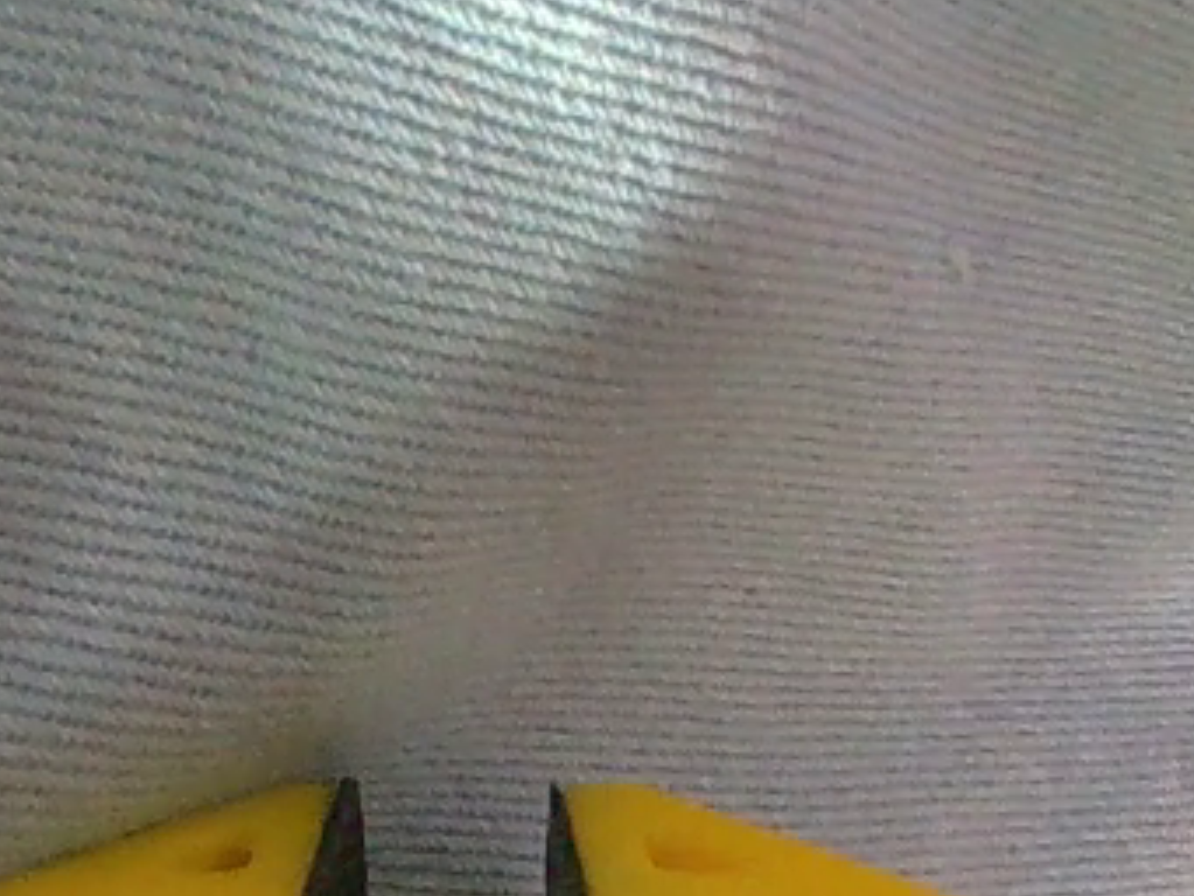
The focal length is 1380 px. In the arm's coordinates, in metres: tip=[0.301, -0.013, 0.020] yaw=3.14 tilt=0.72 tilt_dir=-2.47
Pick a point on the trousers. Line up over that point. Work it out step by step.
Trousers: at (365, 197)
Where the gripper would land: (449, 764)
Gap right in the image ≈ -0.013 m
Gap up in the image ≈ 0.039 m
Image right, in the arm's axes = (cos(yaw), sin(yaw)) = (cos(3.14), sin(3.14)) = (-1.000, 0.002)
Image up, in the arm's axes = (-sin(yaw), cos(yaw)) = (-0.002, -1.000)
Move = gap right × image right + gap up × image up = -0.013 × (-1.000, 0.002) + 0.039 × (-0.002, -1.000) = (0.013, -0.039) m
Target = tip + move = (0.301, -0.013) + (0.013, -0.039) = (0.314, -0.052) m
Length of the move = √(0.013² + (-0.039)²) = 0.041 m
Lined up already (within 0.02 m)? 0.041 ≥ 0.02, so no
